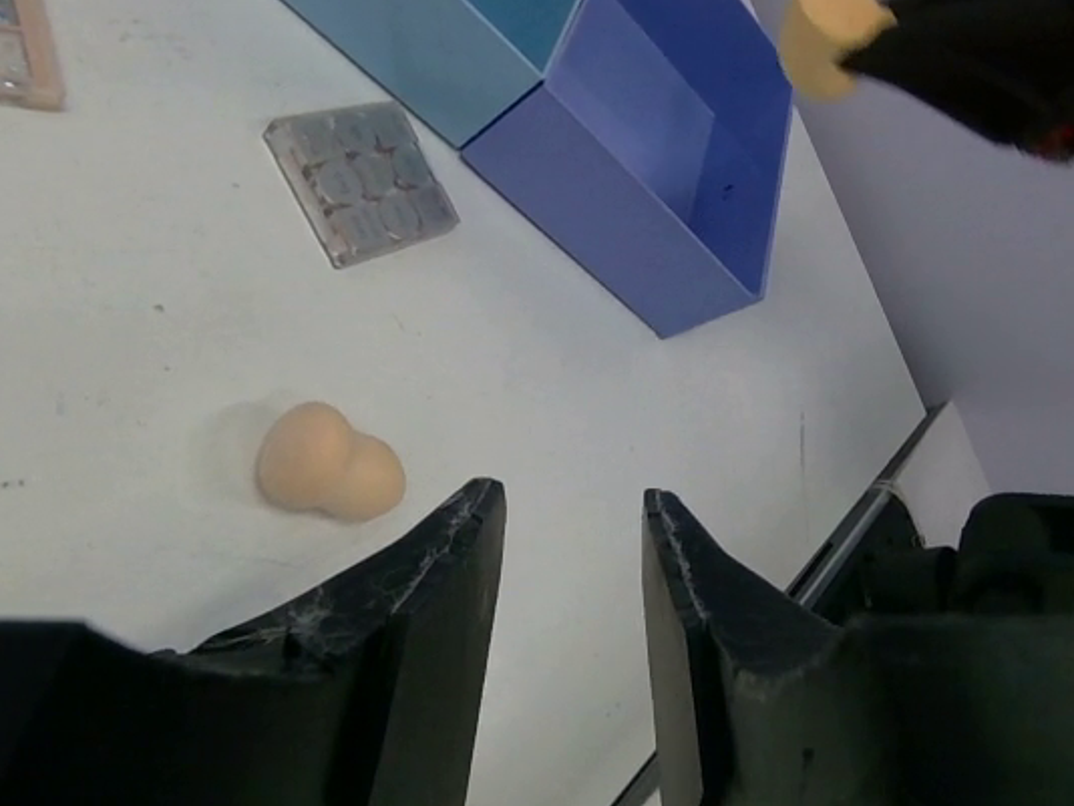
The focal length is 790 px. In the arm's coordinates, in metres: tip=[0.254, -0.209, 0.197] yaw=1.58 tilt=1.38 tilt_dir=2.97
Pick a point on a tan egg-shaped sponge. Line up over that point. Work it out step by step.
Tan egg-shaped sponge: pixel (314, 465)
Spot straight below the gripper: (214, 623)
Offset right in the image ≈ 0.011 m
Offset up in the image ≈ 0.052 m
Image right, in the arm's axes = (cos(yaw), sin(yaw)) = (cos(1.58), sin(1.58)) = (-0.009, 1.000)
Image up, in the arm's axes = (-sin(yaw), cos(yaw)) = (-1.000, -0.009)
Move = offset right × image right + offset up × image up = 0.011 × (-0.009, 1.000) + 0.052 × (-1.000, -0.009) = (-0.052, 0.011) m
Goal = tip + move = (0.254, -0.209) + (-0.052, 0.011) = (0.202, -0.198) m
Length of the move = √((-0.052)² + 0.011²) = 0.053 m
Lined up before moving (within 0.02 m)? 0.053 ≥ 0.02, so no
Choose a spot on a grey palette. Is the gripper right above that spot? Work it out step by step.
Grey palette: pixel (354, 167)
Spot straight below the gripper: (214, 623)
Offset right in the image ≈ 0.013 m
Offset up in the image ≈ 0.198 m
Image right, in the arm's axes = (cos(yaw), sin(yaw)) = (cos(1.58), sin(1.58)) = (-0.009, 1.000)
Image up, in the arm's axes = (-sin(yaw), cos(yaw)) = (-1.000, -0.009)
Move = offset right × image right + offset up × image up = 0.013 × (-0.009, 1.000) + 0.198 × (-1.000, -0.009) = (-0.198, 0.011) m
Goal = tip + move = (0.254, -0.209) + (-0.198, 0.011) = (0.056, -0.198) m
Length of the move = √((-0.198)² + 0.011²) = 0.198 m
Lined up (within 0.02 m)? 0.198 ≥ 0.02, so no
